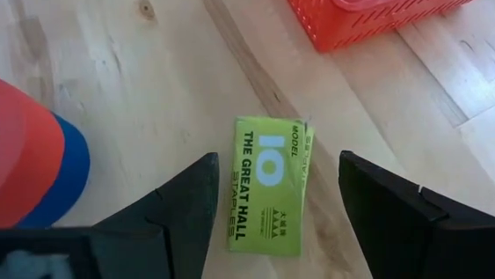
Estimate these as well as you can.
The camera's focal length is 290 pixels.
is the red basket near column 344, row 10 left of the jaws No.
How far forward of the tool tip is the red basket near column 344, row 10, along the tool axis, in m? Approximately 0.042 metres.
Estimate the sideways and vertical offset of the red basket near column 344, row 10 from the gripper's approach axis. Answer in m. 0.028 metres right / 0.057 metres up.
